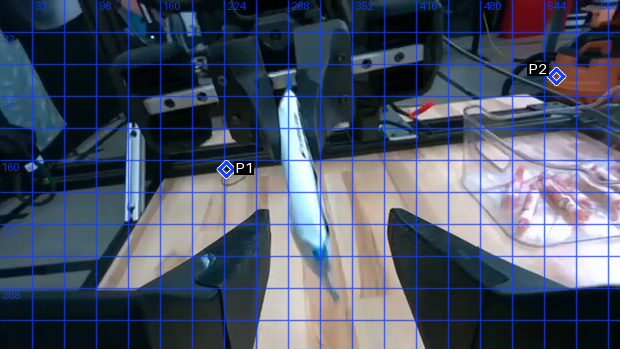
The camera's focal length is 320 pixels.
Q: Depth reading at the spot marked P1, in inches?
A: around 21.4 inches
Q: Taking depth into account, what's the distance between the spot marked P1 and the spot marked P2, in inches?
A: around 115.7 inches
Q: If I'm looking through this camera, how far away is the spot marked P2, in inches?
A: around 96.8 inches
